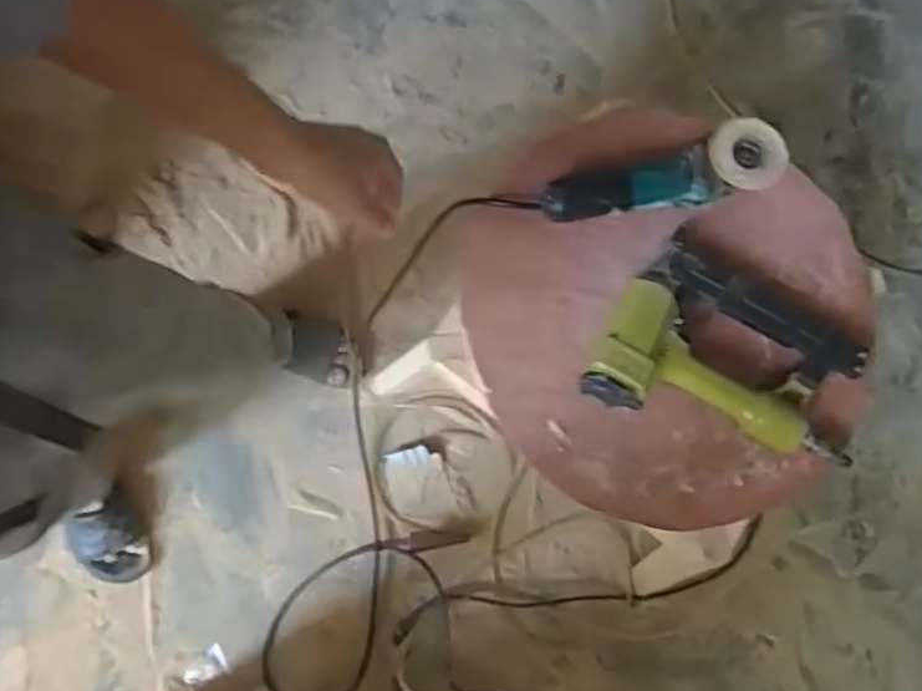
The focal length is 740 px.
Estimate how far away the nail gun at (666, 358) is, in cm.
88.6
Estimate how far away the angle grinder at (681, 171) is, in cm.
92.7
